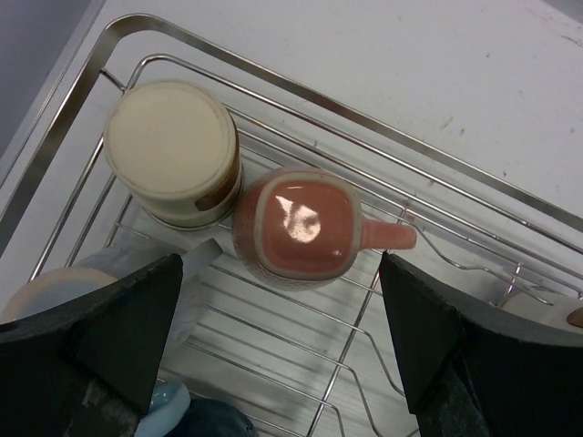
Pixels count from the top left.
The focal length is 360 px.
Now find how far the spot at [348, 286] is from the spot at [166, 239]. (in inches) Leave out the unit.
6.0
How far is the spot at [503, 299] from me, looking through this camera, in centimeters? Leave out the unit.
28.3
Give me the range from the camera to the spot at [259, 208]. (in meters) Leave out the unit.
0.162
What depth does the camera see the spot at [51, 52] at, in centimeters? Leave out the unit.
28.3
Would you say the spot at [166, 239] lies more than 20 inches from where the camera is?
nope
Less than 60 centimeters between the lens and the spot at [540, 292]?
yep
